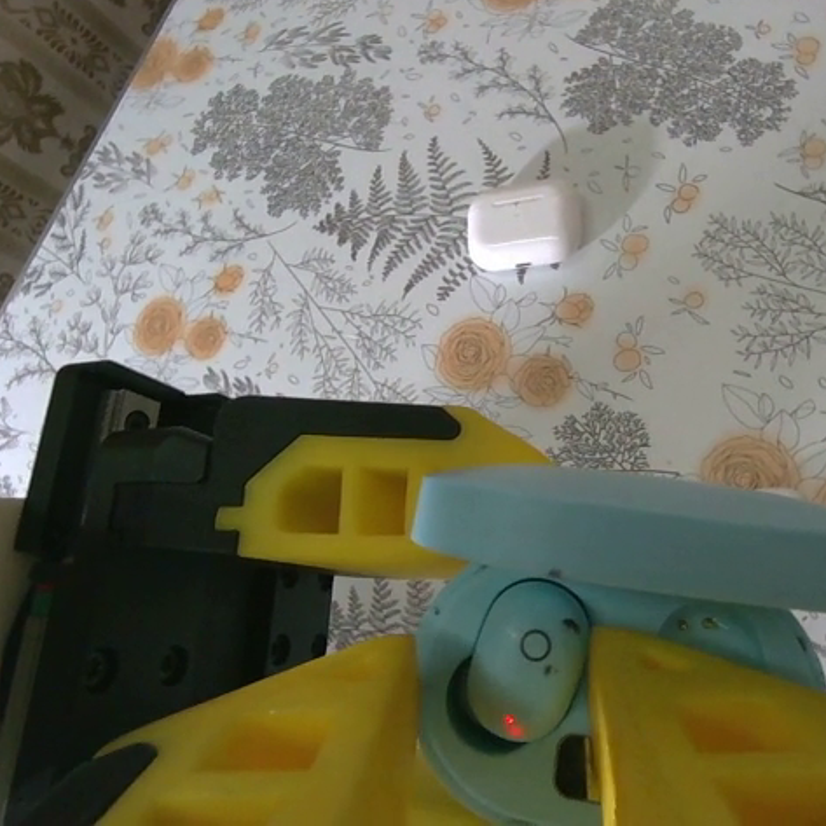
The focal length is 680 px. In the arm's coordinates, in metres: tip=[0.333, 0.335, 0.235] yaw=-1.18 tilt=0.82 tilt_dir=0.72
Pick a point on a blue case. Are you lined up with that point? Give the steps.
Blue case: at (669, 540)
Spot straight below the gripper: (506, 666)
Error right in the image: about 0.026 m
Error up in the image: about 0.012 m
Image right, in the arm's axes = (cos(yaw), sin(yaw)) = (cos(-1.18), sin(-1.18)) = (0.381, -0.925)
Image up, in the arm's axes = (-sin(yaw), cos(yaw)) = (0.925, 0.381)
Move = error right * image right + error up * image up = 0.026 * (0.381, -0.925) + 0.012 * (0.925, 0.381) = (0.021, -0.019) m
Goal = tip + move = (0.333, 0.335) + (0.021, -0.019) = (0.354, 0.316) m
Length of the move = sqrt(0.021^2 + (-0.019)^2) = 0.028 m
Lined up (within 0.02 m)? 0.028 >= 0.02, so no
